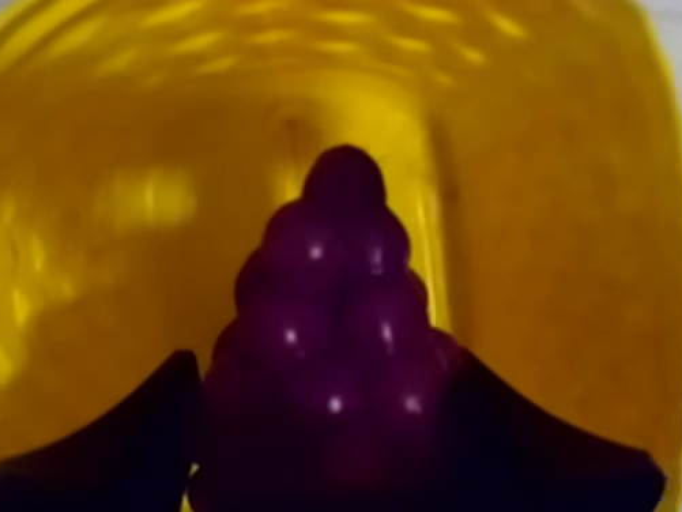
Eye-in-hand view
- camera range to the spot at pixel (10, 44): 0.104 m.
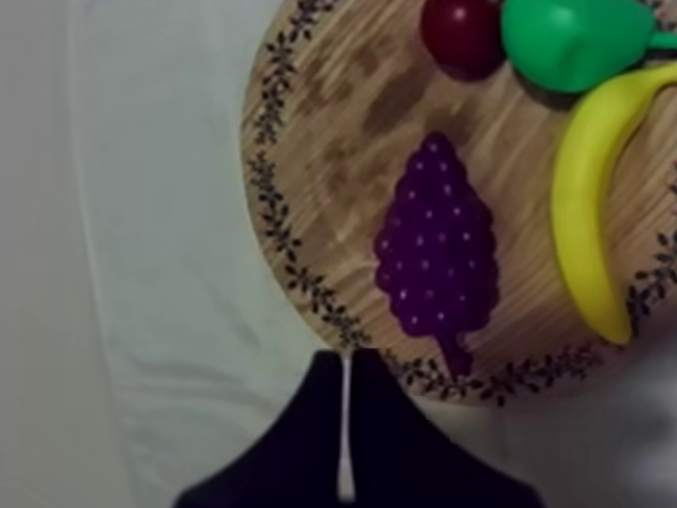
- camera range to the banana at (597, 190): 0.286 m.
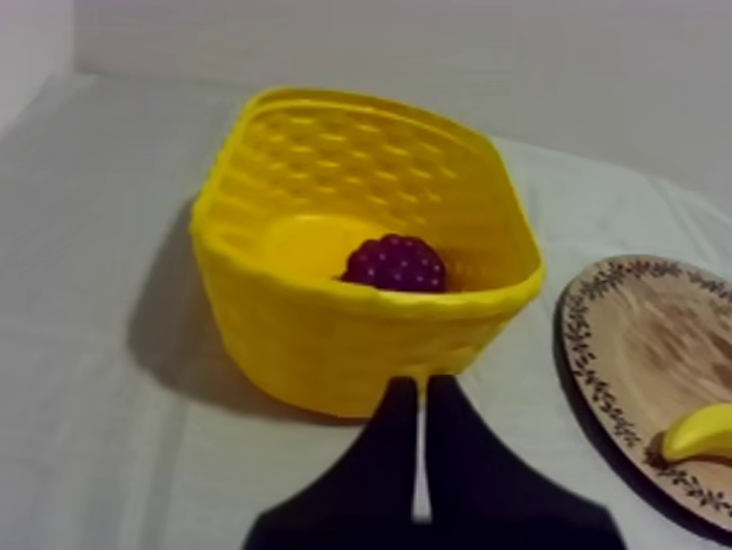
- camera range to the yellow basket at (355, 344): 0.273 m.
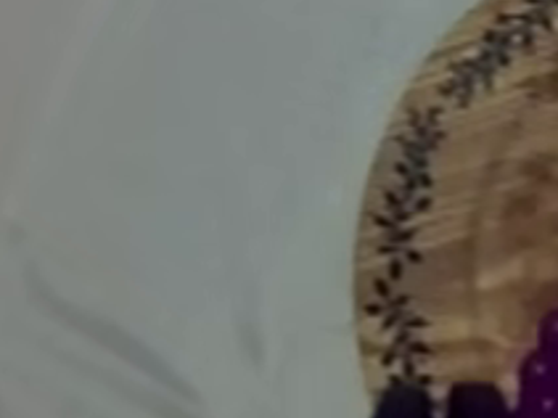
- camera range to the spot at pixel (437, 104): 0.477 m.
